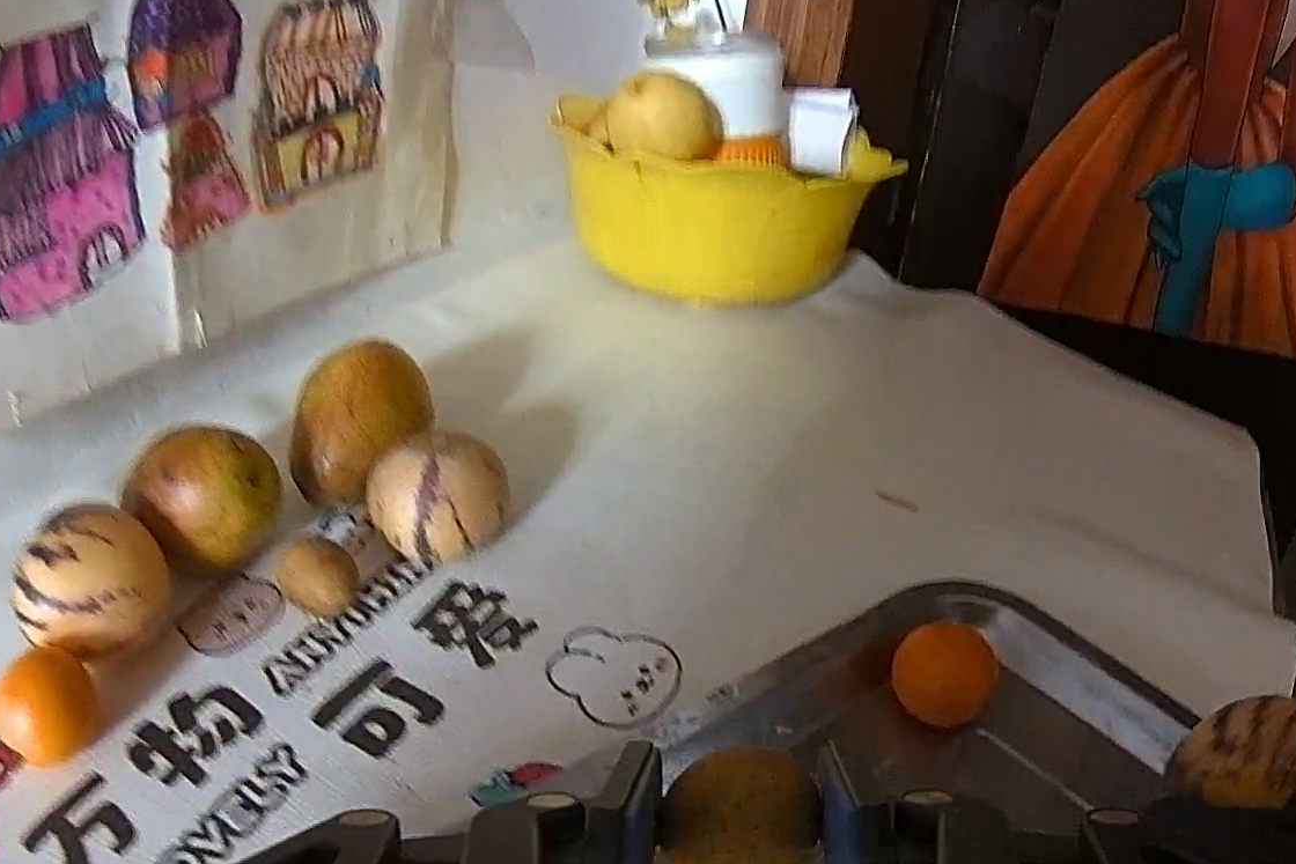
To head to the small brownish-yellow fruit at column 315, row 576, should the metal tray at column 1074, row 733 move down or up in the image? up
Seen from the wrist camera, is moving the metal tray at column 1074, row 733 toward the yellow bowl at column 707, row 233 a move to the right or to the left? left
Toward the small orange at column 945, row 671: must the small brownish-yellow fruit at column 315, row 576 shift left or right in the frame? right
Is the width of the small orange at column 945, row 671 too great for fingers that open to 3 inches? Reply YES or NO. NO
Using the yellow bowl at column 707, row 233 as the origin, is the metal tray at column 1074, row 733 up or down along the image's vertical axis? down
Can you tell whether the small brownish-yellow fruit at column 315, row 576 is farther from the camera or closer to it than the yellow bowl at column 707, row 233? closer
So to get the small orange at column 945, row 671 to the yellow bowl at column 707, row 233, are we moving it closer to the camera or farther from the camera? farther
